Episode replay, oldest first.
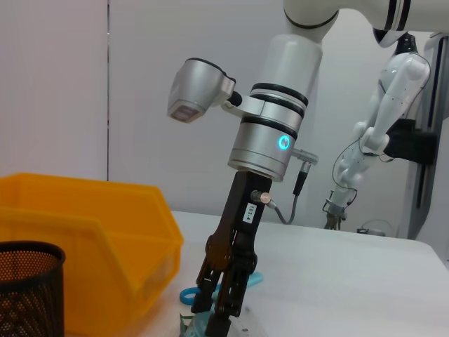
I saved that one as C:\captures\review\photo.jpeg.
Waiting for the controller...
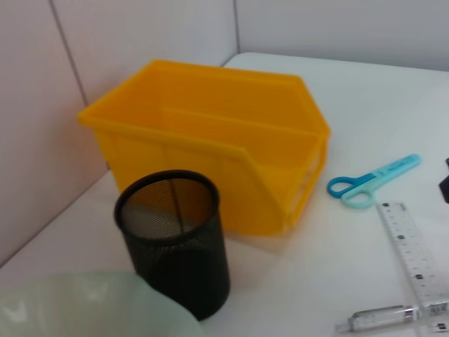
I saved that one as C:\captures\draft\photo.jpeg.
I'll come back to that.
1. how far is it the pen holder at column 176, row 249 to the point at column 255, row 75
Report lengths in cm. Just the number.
22.2
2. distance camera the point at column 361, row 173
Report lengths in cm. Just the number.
48.4
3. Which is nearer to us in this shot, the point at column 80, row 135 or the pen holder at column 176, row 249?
pen holder at column 176, row 249
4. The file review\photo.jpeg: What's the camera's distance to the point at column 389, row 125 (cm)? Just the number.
174.3
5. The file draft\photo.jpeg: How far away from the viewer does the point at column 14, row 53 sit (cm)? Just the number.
39.9
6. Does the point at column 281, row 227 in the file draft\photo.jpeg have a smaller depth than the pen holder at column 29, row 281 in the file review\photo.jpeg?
no
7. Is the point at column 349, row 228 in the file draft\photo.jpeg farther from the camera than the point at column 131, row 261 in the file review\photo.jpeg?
no
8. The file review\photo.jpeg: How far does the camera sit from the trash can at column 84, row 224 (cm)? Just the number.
36.3
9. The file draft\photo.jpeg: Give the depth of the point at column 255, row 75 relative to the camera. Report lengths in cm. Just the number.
44.7
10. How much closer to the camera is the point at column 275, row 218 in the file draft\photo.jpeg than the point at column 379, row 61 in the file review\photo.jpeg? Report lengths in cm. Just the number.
186.4
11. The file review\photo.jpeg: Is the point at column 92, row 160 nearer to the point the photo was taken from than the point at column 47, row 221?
no
